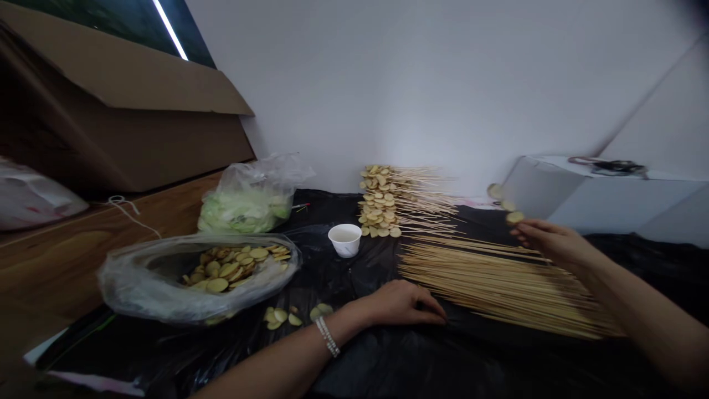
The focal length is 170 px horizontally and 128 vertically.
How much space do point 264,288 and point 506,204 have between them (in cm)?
48.0

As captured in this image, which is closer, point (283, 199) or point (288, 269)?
point (288, 269)

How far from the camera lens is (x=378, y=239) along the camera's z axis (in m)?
0.463

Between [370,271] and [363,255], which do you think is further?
[363,255]

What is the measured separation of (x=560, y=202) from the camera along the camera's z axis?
41.3 centimetres

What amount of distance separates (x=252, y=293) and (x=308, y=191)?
20.96 inches

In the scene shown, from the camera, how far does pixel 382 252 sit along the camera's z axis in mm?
416

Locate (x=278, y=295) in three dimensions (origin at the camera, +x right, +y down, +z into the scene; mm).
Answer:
(-154, 230, 321)

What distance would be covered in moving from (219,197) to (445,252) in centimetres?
53.8

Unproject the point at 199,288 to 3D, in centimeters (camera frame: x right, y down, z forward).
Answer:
(-27.9, 19.8, 29.9)

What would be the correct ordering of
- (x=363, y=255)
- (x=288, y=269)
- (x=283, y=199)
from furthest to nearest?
(x=283, y=199) → (x=363, y=255) → (x=288, y=269)

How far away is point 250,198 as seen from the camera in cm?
43.0

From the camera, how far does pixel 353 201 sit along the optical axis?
2.196 ft

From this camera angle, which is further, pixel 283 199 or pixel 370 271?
pixel 283 199

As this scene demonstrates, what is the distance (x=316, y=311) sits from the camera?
29.2cm

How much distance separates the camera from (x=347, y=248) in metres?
0.373

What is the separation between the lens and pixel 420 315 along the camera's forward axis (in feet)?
0.844

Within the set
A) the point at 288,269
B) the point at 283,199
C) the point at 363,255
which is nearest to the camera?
the point at 288,269

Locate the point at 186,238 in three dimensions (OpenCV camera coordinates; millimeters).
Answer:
(-299, 84, 296)

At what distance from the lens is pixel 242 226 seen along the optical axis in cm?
40.2

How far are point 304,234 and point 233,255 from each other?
16.1 centimetres

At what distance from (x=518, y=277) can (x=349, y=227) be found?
0.353 meters

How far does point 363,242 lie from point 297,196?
41.0cm
